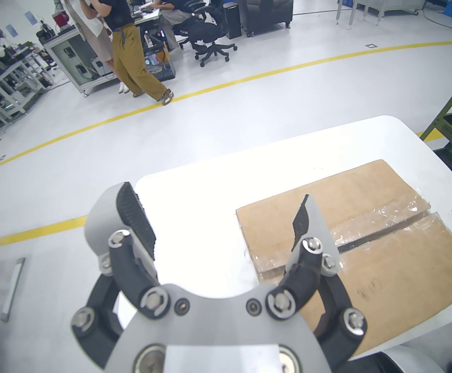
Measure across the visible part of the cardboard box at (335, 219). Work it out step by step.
Real size ≈ 12.2 cm
Edges: (321, 180), (345, 246)
Size in pixels = √((345 − 321)² + (246 − 180)²) = 70 px
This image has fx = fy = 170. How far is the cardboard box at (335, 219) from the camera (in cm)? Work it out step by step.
Distance from the camera = focal length × real size / size in pixels = 170 × 12.2 / 70 = 29.6 cm
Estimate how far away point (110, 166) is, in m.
1.669
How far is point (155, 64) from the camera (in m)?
2.323
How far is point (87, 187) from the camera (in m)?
1.578
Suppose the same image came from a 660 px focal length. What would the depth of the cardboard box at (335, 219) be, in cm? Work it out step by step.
Distance from the camera = focal length × real size / size in pixels = 660 × 12.2 / 70 = 115.0 cm
